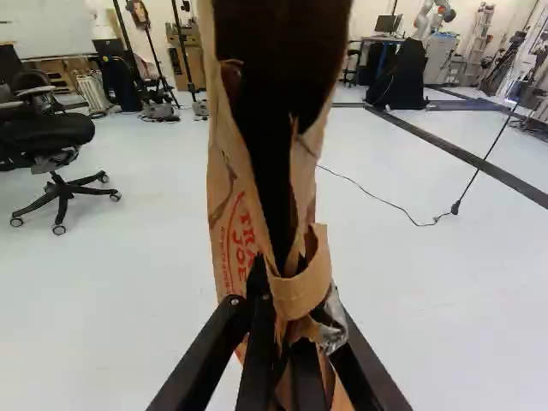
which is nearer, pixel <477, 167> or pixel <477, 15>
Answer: Pixel <477, 167>
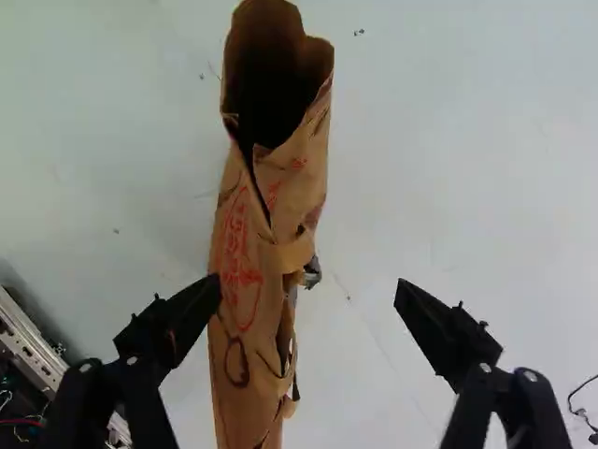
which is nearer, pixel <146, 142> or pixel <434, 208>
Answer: Pixel <146, 142>
